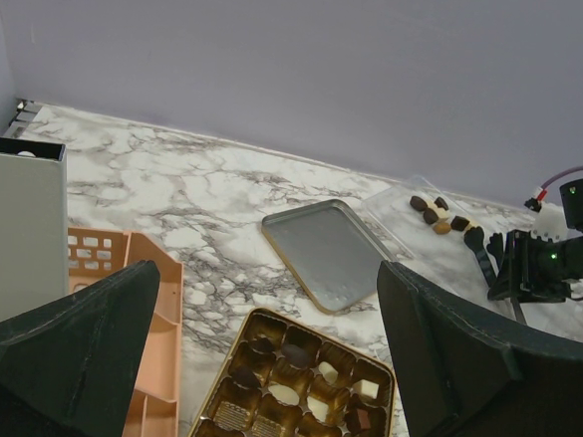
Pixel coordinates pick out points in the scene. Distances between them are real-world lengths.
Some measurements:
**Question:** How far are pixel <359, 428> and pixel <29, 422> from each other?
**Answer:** 38.6 cm

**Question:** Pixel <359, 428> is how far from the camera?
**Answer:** 39.4 cm

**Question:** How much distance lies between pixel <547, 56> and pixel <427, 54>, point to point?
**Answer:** 21.9 cm

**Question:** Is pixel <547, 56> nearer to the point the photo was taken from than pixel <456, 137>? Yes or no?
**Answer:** yes

